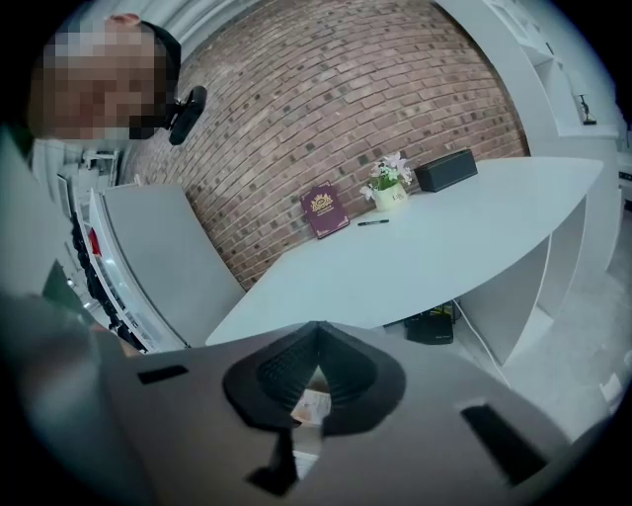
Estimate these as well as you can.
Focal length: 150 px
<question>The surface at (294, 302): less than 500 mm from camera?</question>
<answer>yep</answer>
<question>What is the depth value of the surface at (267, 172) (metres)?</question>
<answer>0.680 m from the camera.</answer>
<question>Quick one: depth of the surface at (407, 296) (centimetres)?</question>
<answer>That's 16.3 cm.</answer>
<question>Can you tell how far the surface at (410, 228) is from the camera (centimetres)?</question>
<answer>Approximately 30.7 cm.</answer>
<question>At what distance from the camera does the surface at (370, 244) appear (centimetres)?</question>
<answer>Close to 34.9 cm.</answer>
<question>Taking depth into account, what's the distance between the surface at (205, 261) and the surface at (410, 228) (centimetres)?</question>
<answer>Estimated: 96.2 cm.</answer>
